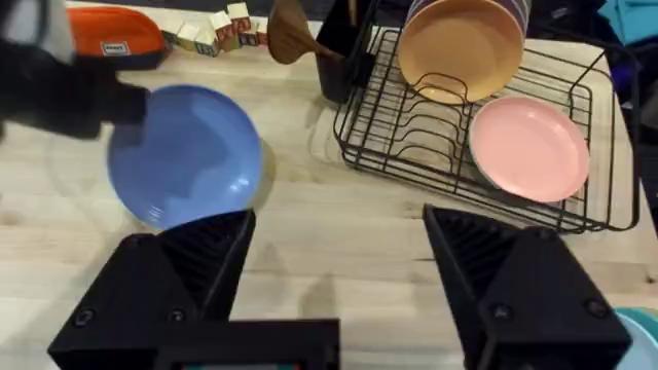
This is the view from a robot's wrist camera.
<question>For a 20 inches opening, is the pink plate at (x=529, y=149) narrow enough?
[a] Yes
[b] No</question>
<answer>a</answer>
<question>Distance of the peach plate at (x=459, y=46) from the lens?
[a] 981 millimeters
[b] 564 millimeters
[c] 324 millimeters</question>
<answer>b</answer>
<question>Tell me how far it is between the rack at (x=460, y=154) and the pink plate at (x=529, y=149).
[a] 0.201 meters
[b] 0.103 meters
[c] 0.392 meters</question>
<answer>b</answer>
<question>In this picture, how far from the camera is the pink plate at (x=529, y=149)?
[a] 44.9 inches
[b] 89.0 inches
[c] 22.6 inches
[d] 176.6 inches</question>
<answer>c</answer>
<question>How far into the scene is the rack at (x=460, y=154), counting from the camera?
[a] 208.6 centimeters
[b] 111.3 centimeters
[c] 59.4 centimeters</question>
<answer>c</answer>
